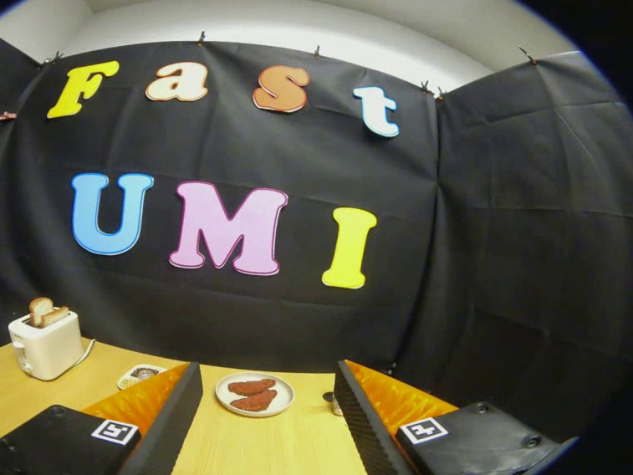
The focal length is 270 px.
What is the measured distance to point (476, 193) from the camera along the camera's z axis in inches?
34.03

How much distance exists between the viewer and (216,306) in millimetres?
779

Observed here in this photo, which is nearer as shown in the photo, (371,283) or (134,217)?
(134,217)

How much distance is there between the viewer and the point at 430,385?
2.599 ft

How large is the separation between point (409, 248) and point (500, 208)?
38.5cm

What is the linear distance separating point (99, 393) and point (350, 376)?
661 mm

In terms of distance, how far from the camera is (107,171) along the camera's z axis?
0.684m

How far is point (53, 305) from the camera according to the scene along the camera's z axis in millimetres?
601

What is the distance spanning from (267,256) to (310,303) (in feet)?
0.749

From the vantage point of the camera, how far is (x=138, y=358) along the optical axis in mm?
600

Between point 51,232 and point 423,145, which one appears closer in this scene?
point 51,232

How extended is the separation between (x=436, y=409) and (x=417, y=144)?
112.6 cm

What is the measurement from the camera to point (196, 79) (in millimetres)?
766

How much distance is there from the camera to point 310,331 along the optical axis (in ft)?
2.831

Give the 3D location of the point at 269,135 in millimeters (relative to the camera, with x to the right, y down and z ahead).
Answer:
(-143, -389, 843)

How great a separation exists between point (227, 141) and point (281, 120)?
0.205m

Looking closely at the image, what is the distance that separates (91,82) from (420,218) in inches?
57.81

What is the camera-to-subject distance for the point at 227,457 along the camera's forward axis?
1.050ft

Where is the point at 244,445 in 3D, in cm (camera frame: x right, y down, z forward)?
(-11.8, 46.2, 36.7)

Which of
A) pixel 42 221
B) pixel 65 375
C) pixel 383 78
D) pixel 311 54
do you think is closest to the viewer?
pixel 65 375

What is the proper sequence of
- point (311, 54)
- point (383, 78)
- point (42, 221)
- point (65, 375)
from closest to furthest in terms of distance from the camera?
point (65, 375)
point (42, 221)
point (311, 54)
point (383, 78)

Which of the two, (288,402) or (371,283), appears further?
(371,283)

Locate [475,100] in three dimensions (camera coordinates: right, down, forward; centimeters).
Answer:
(69.6, -65.7, 86.2)
